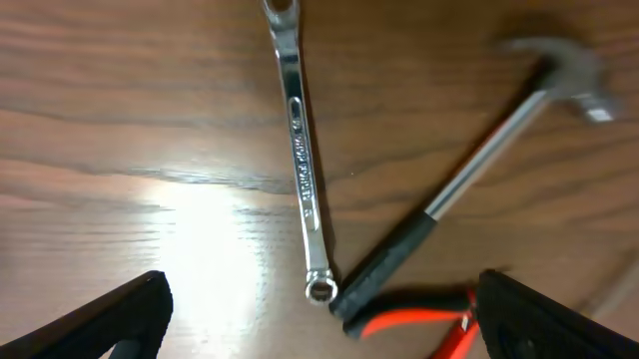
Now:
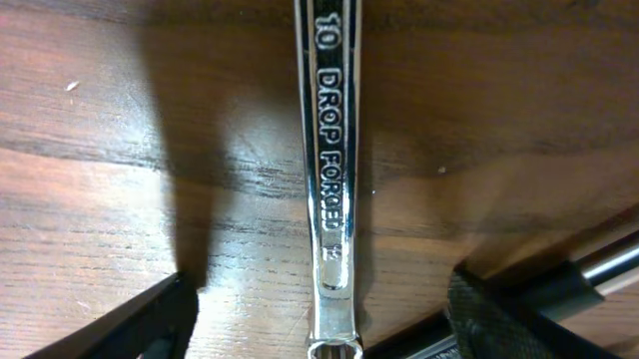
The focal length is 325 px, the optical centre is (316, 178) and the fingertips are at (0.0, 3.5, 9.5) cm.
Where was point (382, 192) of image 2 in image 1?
[330, 187]
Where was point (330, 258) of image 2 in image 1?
[308, 215]
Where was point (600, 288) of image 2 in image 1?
[434, 216]
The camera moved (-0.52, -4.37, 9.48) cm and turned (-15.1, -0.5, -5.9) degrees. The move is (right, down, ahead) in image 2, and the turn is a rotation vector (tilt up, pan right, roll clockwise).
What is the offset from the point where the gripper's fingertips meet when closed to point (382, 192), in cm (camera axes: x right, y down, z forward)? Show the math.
In image 1: (330, 187)
Lens distortion: small
With the camera's turn undone = (330, 187) rotated by (15.1, 0.5, 5.9) degrees = (337, 102)
Shift in y = 102 - 192 = -90 px
Pixels from centre = 102 - 178 = -76 px
Depth = (focal length * move down - pixels from centre * move ahead) / shift = (325 * (-4.37) - (-76) * 9.48) / (-90) = (-1420.25 - (-720.48)) / (-90) = -699.77 / (-90) = 7.8 cm
Right of the camera = (x - centre x) * depth / focal length = (382 - 316) * 7.8 / 325 = 1.6 cm
Down from the camera = (y - centre y) * depth / focal length = (192 - 178) * 7.8 / 325 = 0.3 cm
Offset = (right, down, depth) - fingertips = (1.6, 0.3, 7.8) - (0.0, 3.5, 9.5) = (1.6, -3.2, -1.7) cm
Would the fingertips close on that exact spot? no
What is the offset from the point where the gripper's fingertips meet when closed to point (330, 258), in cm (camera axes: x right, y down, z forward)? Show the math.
In image 1: (308, 215)
Lens distortion: small
With the camera's turn undone = (308, 215) rotated by (15.1, 0.5, 5.9) degrees = (311, 128)
Shift in y = 128 - 258 = -130 px
Pixels from centre = 128 - 178 = -50 px
Depth = (focal length * move down - pixels from centre * move ahead) / shift = (325 * (-4.37) - (-50) * 9.48) / (-130) = (-1420.25 - (-474)) / (-130) = -946.25 / (-130) = 7.3 cm
Right of the camera = (x - centre x) * depth / focal length = (330 - 316) * 7.3 / 325 = 0.3 cm
Down from the camera = (y - centre y) * depth / focal length = (258 - 178) * 7.3 / 325 = 1.8 cm
Offset = (right, down, depth) - fingertips = (0.3, 1.8, 7.3) - (0.0, 3.5, 9.5) = (0.3, -1.7, -2.2) cm
Would the fingertips close on that exact spot? no
